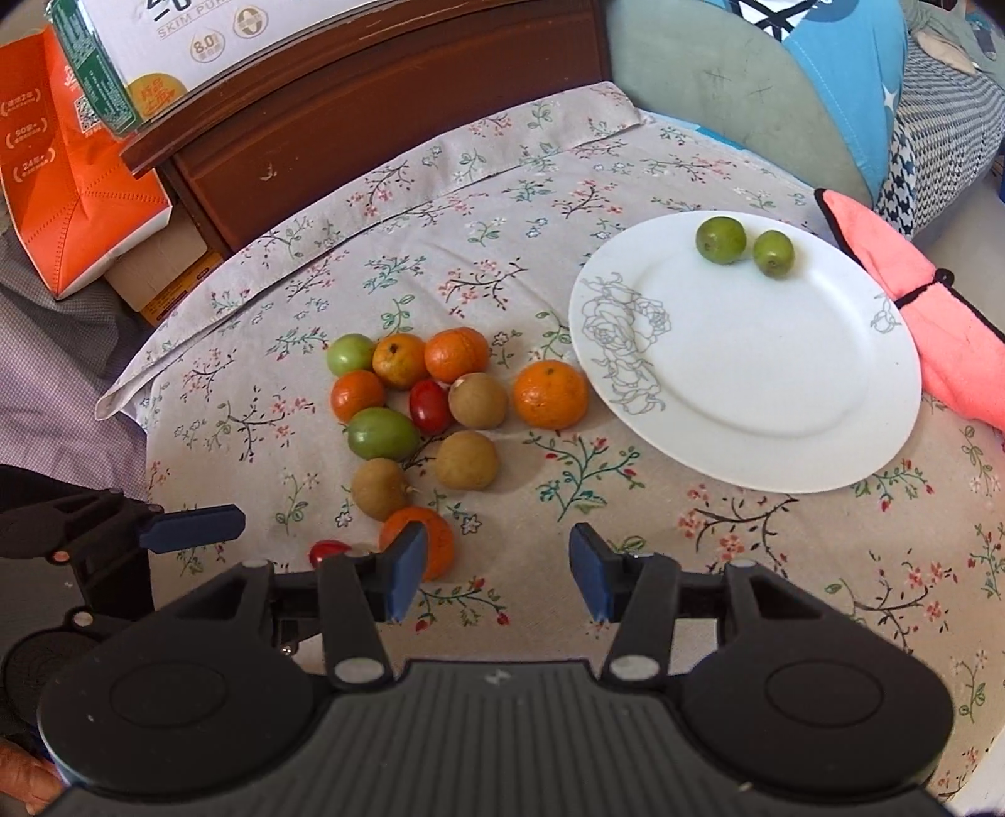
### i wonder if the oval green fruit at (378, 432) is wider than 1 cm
Yes

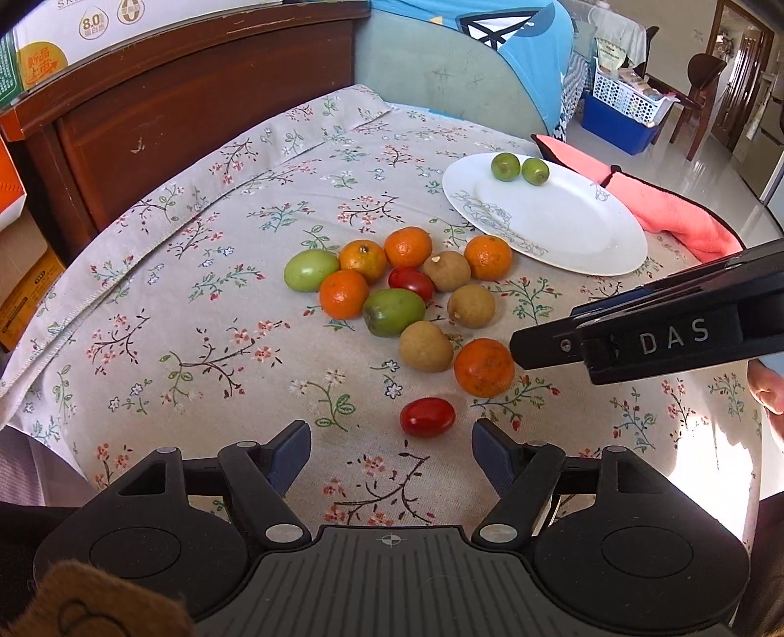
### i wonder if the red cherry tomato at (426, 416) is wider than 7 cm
No

